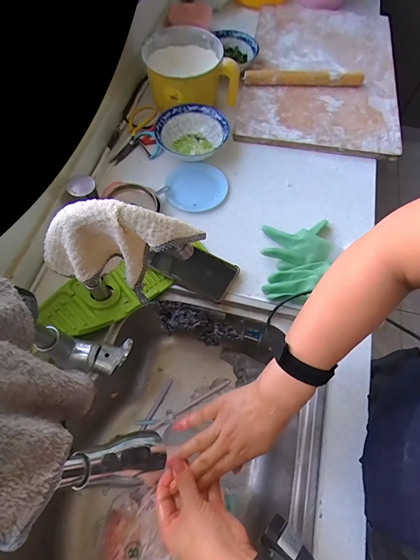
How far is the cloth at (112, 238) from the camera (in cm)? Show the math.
Edges: (63, 207), (191, 243)
True span ≈ 15.3 cm
Span in pixels = √((191 - 63)² + (243 - 207)²) = 133 px
Focal length ≈ 320 px
Depth = focal length × true span / span in pixels = 320 × 15.3 / 133 = 36.8 cm
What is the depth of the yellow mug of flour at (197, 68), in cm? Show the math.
Edges: (146, 68), (239, 68)
True span ≈ 20.3 cm
Span in pixels = 239 - 146 = 93 px
Depth = focal length × true span / span in pixels = 320 × 20.3 / 93 = 69.8 cm
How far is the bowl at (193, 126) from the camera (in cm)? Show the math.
Edges: (154, 132), (229, 132)
True span ≈ 15.9 cm
Span in pixels = 229 - 154 = 75 px
Depth = focal length × true span / span in pixels = 320 × 15.9 / 75 = 67.8 cm
